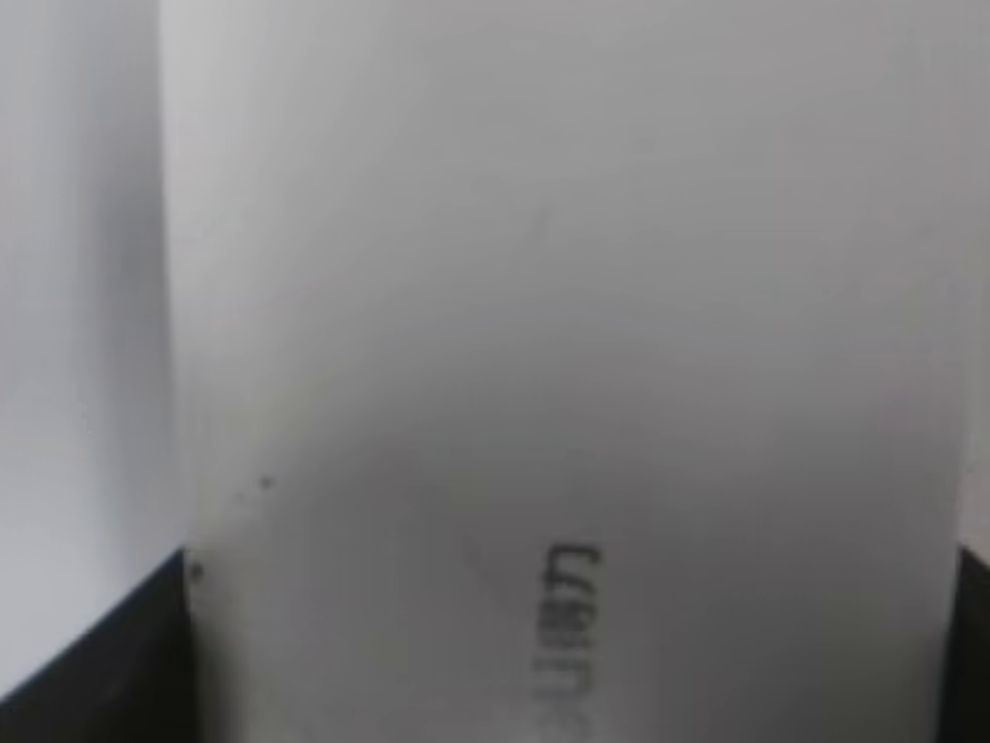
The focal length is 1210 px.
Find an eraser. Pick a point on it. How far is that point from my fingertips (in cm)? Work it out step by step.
Where the fingertips would meet: pixel (560, 603), depth ~ 12.1 cm
Eraser: pixel (582, 370), depth ~ 8.9 cm
Forward = object depth - fingertip depth = 8.9 - 12.1 = -3.2 cm
Right of the fingertips ~ 0.2 cm
Down from the fingertips ~ -2.4 cm
Distance = sqrt(forward**2 + right**2 + down**2) = sqrt((-3.2)**2 + 0.2**2 + (-2.4)**2) = 4.0 cm
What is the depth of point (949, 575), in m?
0.101
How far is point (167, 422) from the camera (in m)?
0.135
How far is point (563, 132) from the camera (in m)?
0.087
